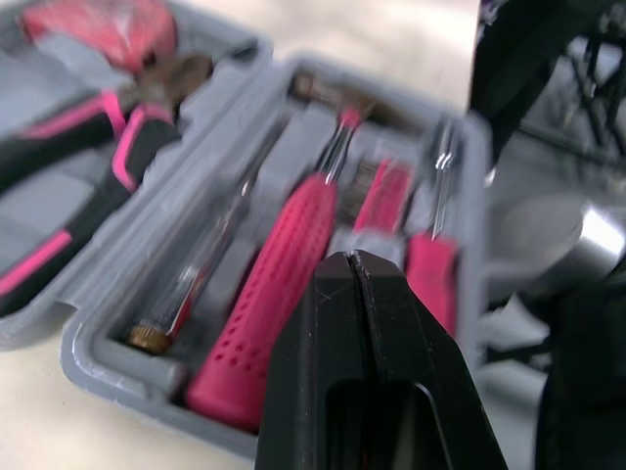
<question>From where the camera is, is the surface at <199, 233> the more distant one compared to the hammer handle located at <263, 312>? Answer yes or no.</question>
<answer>Yes</answer>
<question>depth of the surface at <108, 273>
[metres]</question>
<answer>Approx. 0.12 m</answer>
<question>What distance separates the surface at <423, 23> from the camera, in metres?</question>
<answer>Approx. 0.33 m</answer>
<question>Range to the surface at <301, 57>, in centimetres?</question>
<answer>Approx. 22 cm</answer>
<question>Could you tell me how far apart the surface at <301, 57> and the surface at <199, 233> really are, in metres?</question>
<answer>Approx. 0.13 m</answer>
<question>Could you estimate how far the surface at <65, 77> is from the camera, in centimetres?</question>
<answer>Approx. 17 cm</answer>
